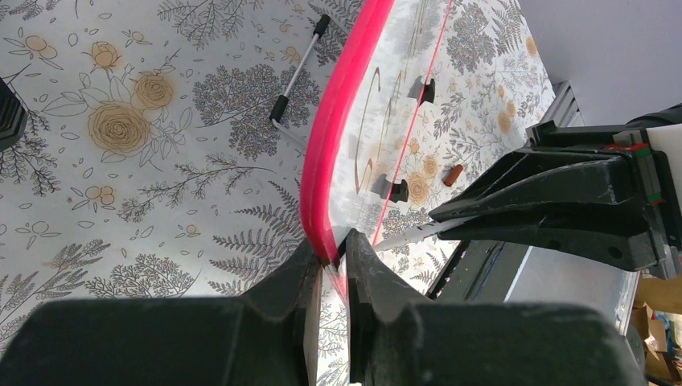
[request] How distant is the surface at column 228, row 207 from the surface at column 421, row 260?
(A) 52.2 cm (B) 25.1 cm
[reply] B
[request] Estimate the distance from the camera to the surface at column 231, row 223.
(A) 62.9 cm (B) 30.1 cm (C) 14.4 cm (D) 131.6 cm
[reply] B
[request] Please identify which of the surface at column 585, row 364 and the surface at column 581, row 125 is nearest the camera.
(A) the surface at column 585, row 364 (B) the surface at column 581, row 125
[reply] A
[request] Please tell me the depth of the surface at column 421, row 260 as seen from the camera.
(A) 43.8 cm (B) 62.7 cm (C) 21.4 cm (D) 30.6 cm
[reply] A
[request] For the log: distance between the surface at column 581, row 125 and the surface at column 532, row 21?
(A) 27.4 cm (B) 60.2 cm
[reply] A
[request] distance camera the surface at column 532, row 21
(A) 70.7 cm (B) 526.3 cm (C) 138.0 cm (D) 269.5 cm
[reply] A
[request] Which sits in front relative to the camera, the surface at column 228, row 207 or the surface at column 605, row 268?
(A) the surface at column 228, row 207 (B) the surface at column 605, row 268
[reply] A
